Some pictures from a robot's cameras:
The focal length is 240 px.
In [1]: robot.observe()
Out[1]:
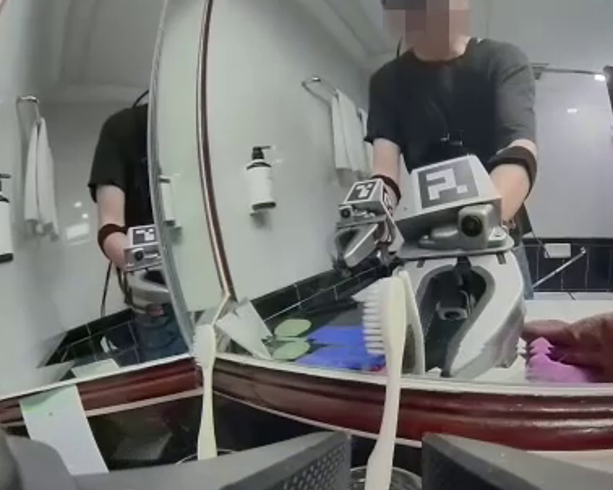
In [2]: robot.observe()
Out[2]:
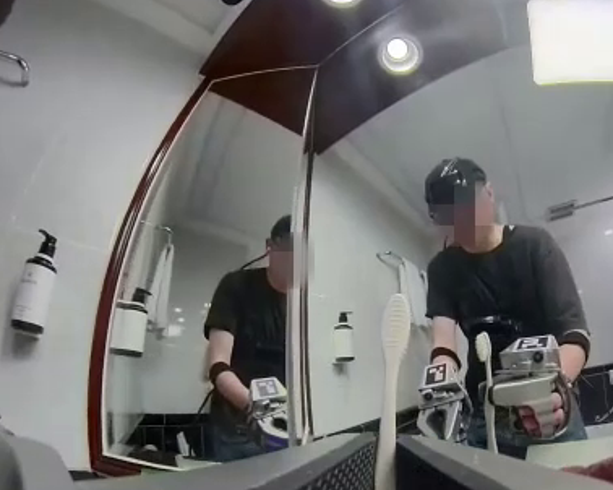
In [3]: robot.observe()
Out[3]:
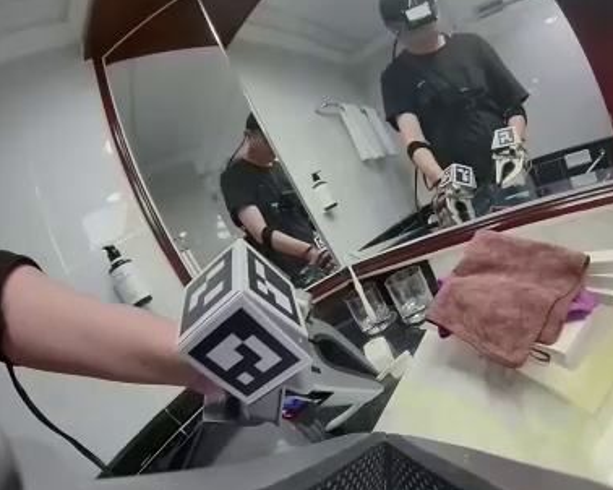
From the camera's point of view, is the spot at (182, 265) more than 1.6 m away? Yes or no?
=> no
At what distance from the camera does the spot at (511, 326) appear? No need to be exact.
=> 0.17 m
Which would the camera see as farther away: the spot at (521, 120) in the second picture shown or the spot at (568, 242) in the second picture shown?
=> the spot at (568, 242) in the second picture shown
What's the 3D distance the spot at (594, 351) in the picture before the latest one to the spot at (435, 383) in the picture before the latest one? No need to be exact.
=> 2.02 m
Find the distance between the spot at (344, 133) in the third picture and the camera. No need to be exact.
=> 1.41 m
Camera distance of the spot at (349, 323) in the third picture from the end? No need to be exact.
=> 0.61 m
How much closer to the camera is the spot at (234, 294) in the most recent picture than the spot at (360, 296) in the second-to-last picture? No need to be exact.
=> 0.83 m
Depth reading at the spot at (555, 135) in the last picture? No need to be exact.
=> 1.40 m
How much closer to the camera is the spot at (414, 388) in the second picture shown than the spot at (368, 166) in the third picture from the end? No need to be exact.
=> 0.28 m
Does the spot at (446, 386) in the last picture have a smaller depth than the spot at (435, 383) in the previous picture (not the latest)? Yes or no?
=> yes
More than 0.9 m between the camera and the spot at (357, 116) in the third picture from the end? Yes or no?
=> yes
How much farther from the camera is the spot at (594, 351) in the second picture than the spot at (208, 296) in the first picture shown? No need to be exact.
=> 0.28 m
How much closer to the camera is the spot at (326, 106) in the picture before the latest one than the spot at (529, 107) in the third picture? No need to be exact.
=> 0.55 m
